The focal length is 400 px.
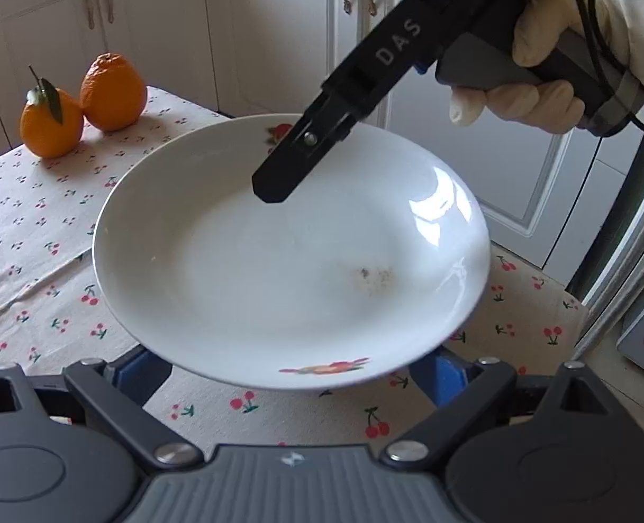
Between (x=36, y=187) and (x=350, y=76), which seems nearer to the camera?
(x=350, y=76)

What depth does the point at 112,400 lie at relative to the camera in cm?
7.3

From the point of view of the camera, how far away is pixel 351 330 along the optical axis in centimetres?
15.7

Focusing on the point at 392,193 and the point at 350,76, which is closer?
the point at 350,76

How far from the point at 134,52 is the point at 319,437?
1.24 meters

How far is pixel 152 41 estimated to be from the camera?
1.02 metres

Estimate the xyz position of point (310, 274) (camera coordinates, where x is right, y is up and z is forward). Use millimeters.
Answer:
(-5, -6, 180)

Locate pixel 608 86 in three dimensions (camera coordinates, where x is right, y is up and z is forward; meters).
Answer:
(0.150, 0.086, 0.147)

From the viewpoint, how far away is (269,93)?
1151 millimetres

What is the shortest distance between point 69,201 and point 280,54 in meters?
0.90

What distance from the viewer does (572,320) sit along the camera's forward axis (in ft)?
0.74

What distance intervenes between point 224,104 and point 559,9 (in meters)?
1.38

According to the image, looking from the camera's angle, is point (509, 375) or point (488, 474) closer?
point (488, 474)

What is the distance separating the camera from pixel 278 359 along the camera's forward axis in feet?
0.45

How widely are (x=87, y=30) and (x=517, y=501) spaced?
1.26m

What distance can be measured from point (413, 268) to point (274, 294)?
0.07 m

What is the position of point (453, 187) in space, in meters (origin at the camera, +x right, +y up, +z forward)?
(0.066, 0.036, 0.186)

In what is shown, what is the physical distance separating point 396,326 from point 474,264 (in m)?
0.04

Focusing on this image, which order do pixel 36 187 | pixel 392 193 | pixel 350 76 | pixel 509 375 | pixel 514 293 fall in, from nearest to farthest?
pixel 509 375
pixel 350 76
pixel 392 193
pixel 514 293
pixel 36 187

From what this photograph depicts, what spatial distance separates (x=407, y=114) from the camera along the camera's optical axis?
878 mm

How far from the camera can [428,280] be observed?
0.557 ft

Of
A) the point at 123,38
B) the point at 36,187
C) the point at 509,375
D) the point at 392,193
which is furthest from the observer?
the point at 123,38

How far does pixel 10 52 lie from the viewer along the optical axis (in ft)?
2.27
